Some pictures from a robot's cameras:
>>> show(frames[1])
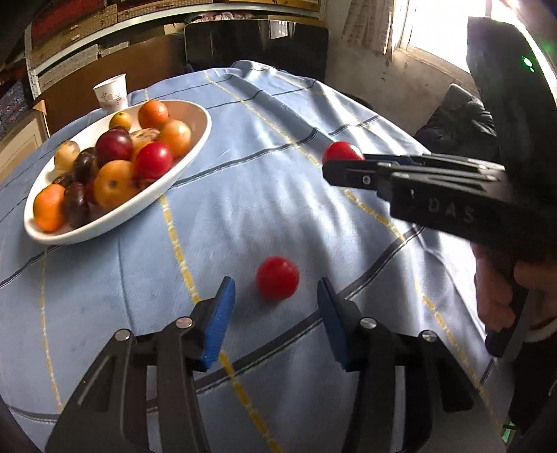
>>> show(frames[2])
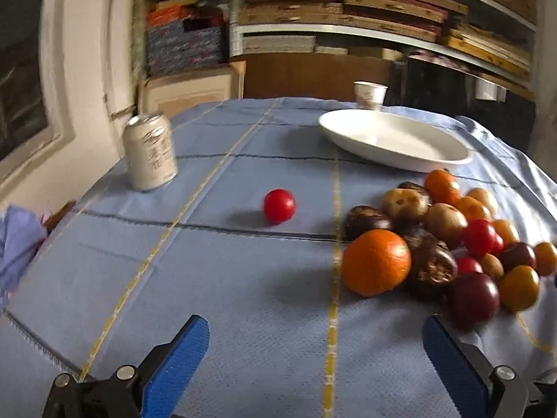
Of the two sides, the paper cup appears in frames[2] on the right.
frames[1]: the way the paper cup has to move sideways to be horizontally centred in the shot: right.
